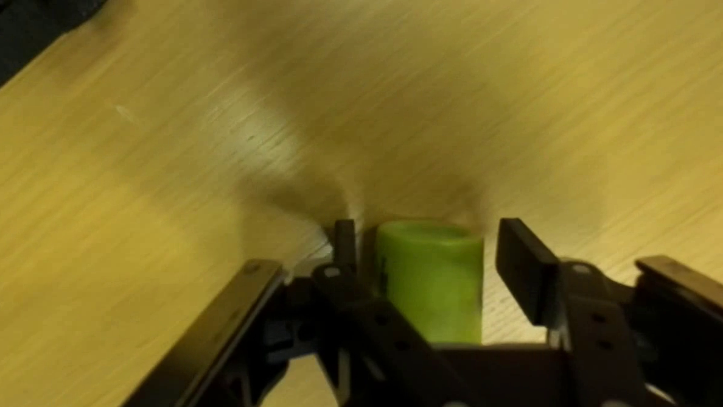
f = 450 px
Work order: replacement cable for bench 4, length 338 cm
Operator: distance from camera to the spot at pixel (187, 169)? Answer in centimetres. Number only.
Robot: 16.9
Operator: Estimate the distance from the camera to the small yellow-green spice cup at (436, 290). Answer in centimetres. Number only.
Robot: 15.6
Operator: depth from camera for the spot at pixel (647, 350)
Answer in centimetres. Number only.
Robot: 11.8
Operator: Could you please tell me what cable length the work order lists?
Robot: The work order lists a cable length of 338 cm.
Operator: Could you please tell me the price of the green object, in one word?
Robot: Unknown
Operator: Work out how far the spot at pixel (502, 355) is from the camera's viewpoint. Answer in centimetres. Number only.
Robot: 9.5
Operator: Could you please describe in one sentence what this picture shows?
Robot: A black gripper's fingers are positioned on either side of a green, rounded object on a light wood-grained surface.
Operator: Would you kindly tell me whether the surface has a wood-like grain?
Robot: Yes, the surface has a wood-like grain.
